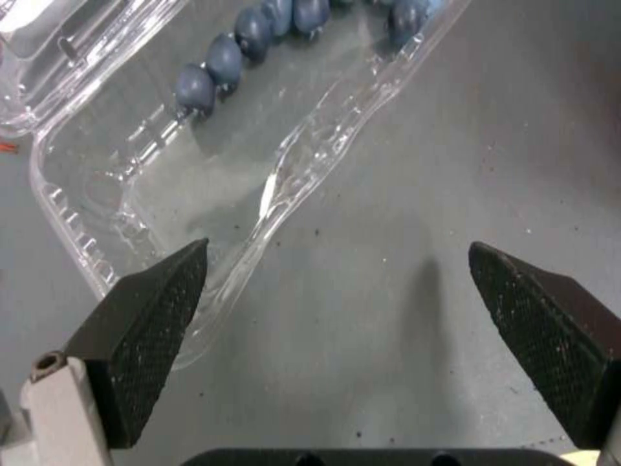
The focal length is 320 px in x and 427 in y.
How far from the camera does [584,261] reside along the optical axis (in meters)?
0.137

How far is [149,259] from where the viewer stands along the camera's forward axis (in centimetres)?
13.9

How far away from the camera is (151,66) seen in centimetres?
16.9

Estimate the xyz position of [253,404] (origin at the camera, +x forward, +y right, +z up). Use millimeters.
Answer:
(122, -23, -49)

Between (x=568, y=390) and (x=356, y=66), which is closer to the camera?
(x=568, y=390)

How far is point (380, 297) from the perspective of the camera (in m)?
0.133

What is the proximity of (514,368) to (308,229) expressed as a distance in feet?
0.309

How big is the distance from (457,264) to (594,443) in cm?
7.0

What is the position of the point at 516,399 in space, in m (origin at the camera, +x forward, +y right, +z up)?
(0.122, 0.080, -0.048)

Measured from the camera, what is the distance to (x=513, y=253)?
138 millimetres

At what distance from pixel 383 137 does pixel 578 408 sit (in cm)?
10.9

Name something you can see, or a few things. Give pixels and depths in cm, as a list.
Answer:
- tray [195, 175]: 15.0 cm

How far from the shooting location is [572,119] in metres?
0.158

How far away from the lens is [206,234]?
0.464ft

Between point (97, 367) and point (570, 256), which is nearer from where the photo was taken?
point (97, 367)

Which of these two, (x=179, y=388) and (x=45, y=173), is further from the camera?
(x=45, y=173)

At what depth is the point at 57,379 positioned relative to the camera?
2.38 inches

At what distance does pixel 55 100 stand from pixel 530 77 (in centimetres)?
25.1
